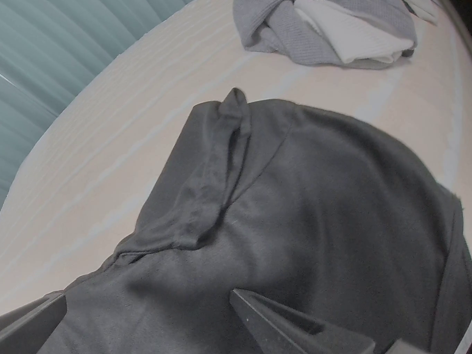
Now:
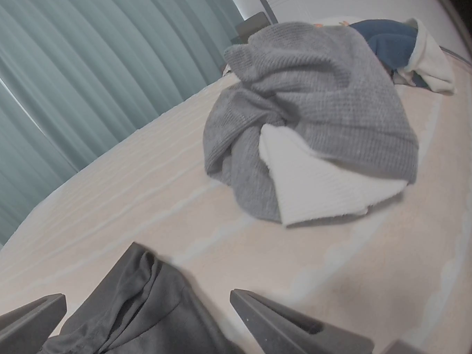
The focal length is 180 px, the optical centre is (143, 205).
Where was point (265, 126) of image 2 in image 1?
[298, 0]
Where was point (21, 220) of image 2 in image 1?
[9, 187]
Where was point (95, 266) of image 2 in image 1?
[146, 149]
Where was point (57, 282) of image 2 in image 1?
[96, 190]
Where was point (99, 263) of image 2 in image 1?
[152, 144]
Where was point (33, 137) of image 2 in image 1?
[3, 93]
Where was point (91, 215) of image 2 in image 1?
[107, 124]
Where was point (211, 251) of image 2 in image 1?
[288, 91]
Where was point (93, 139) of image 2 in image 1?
[69, 78]
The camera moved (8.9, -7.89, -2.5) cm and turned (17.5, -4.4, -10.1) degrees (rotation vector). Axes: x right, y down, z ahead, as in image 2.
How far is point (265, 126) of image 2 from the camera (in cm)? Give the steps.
Same point in image 1: (298, 0)
Lens distortion: too large to triangulate
Estimated depth ≈ 14.4 cm
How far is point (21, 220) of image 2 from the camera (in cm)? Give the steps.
Same point in image 1: (9, 187)
Lens distortion: too large to triangulate
Estimated depth ≈ 176.7 cm
